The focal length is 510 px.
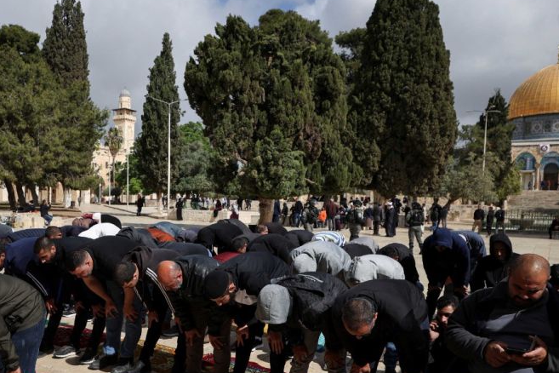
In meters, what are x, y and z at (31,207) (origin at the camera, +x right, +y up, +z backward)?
(-14.11, -1.12, -27.60)

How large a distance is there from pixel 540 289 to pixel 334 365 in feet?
5.14

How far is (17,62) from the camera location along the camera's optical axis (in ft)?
97.7

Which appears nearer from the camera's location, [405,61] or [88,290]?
[88,290]

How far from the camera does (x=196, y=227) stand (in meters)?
9.52

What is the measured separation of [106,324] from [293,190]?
19.8m

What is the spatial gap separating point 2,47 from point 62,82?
5945 mm

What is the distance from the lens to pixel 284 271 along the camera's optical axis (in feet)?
16.6

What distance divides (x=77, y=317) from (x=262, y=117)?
19.8m

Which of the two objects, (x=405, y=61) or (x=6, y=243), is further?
(x=405, y=61)

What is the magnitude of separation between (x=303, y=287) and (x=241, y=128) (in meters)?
21.2

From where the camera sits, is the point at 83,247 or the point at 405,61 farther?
the point at 405,61

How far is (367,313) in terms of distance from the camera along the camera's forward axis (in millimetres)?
3413

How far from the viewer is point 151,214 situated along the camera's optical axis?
36.4m

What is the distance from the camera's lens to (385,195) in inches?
1335

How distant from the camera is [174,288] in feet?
14.2

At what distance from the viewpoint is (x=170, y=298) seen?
4.56 m

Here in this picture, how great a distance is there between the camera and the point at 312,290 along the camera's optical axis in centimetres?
412

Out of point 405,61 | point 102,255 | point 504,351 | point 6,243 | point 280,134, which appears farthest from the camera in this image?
point 405,61

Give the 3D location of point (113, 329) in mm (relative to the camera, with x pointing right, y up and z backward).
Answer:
(-1863, -1597, -5444)

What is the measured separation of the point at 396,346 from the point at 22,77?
31970mm

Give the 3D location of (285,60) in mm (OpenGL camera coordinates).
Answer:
(156, 6028, -25992)

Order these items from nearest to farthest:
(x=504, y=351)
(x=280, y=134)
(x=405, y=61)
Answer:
(x=504, y=351), (x=280, y=134), (x=405, y=61)
